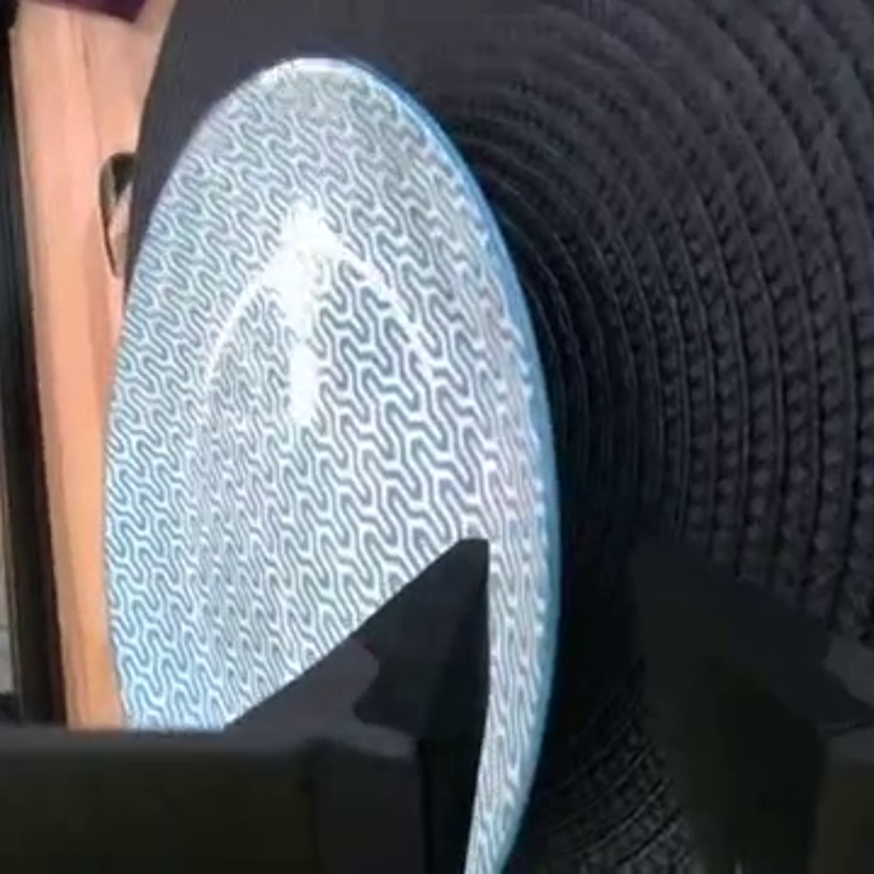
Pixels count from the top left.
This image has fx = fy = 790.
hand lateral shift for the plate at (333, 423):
Left by 5.2cm
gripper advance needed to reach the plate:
8.4cm
